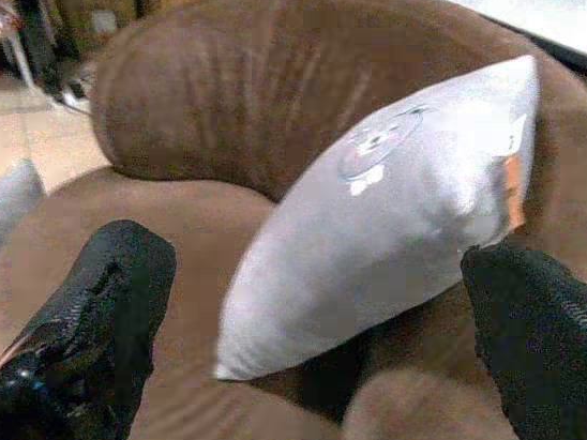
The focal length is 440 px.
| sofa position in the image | column 264, row 78 |
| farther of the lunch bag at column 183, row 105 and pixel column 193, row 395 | Not in this picture |
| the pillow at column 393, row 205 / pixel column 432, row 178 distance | 32 mm |
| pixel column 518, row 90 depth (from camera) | 353 mm |
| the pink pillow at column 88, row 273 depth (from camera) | Not in the image |
